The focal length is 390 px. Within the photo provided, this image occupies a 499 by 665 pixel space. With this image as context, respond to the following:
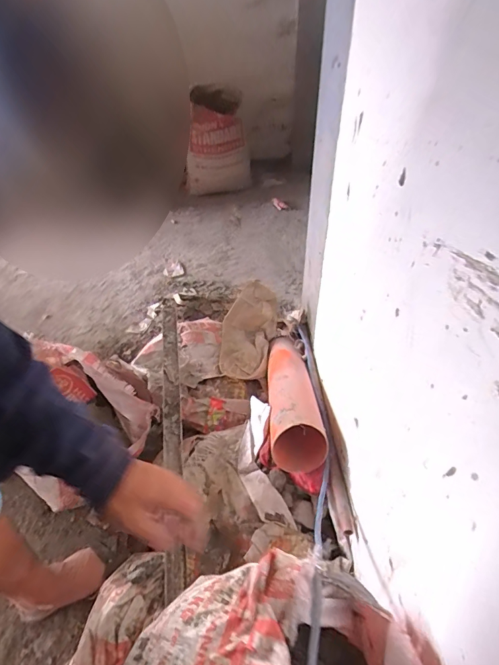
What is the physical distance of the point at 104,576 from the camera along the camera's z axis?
83.8cm

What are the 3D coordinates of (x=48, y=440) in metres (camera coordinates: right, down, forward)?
(-0.177, 0.095, 0.345)

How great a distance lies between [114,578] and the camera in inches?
28.99

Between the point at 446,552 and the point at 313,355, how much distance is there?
0.687 m

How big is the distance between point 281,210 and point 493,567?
6.484ft

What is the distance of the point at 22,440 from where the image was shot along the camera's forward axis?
1.137ft

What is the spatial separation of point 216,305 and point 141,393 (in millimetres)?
564

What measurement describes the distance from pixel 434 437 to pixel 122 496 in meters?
0.299

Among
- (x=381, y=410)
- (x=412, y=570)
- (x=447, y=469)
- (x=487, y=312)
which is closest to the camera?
(x=487, y=312)

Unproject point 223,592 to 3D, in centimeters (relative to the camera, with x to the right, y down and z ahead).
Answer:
(-3.2, 31.9, 48.0)

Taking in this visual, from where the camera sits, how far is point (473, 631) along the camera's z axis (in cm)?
31.9

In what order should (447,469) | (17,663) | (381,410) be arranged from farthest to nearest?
(17,663)
(381,410)
(447,469)

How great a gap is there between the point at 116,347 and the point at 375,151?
1.114 m

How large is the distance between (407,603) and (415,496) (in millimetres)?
149

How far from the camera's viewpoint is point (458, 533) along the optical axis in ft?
1.087

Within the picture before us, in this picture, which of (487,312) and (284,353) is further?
(284,353)

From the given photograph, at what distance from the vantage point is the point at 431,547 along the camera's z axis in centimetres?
39.0

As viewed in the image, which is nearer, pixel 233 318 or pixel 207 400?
pixel 207 400

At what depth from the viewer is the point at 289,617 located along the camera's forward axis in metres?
0.403

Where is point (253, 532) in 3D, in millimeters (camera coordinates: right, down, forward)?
(7, 375, 735)

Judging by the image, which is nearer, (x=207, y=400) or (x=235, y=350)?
(x=207, y=400)

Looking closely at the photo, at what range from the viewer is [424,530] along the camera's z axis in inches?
15.93

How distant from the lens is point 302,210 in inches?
78.75
